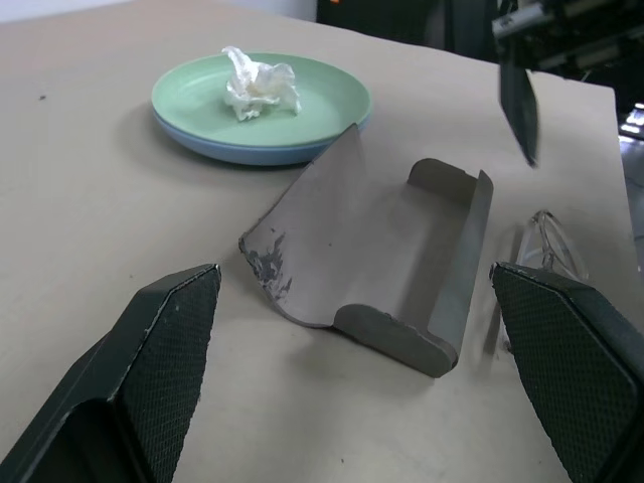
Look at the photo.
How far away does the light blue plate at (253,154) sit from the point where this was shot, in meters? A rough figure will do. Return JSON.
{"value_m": 0.27}
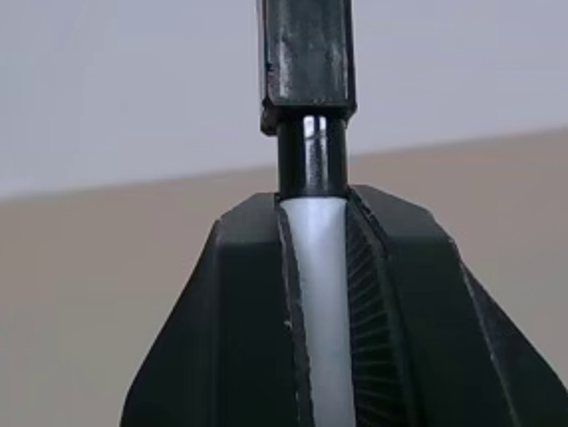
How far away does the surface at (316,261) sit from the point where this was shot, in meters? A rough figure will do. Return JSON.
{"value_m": 0.10}
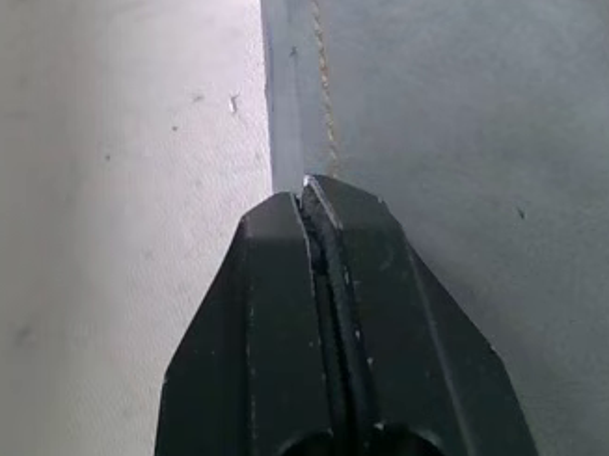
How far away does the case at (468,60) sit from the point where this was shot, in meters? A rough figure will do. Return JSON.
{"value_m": 0.11}
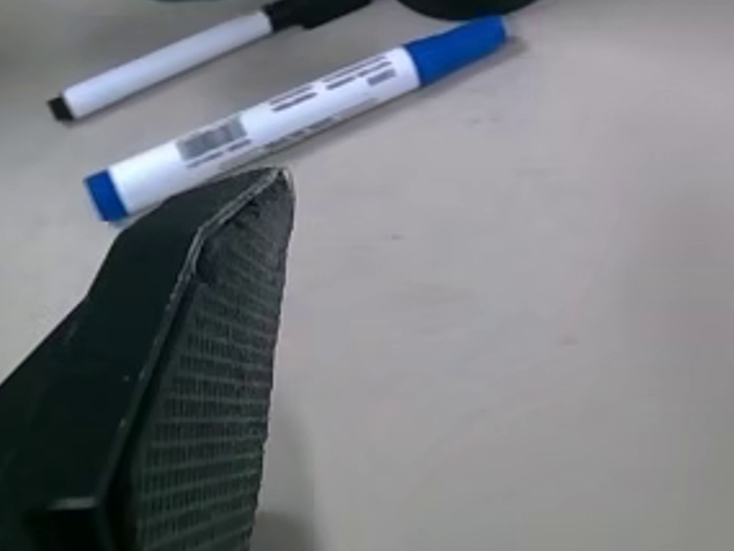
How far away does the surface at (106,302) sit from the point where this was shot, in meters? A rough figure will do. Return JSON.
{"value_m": 0.07}
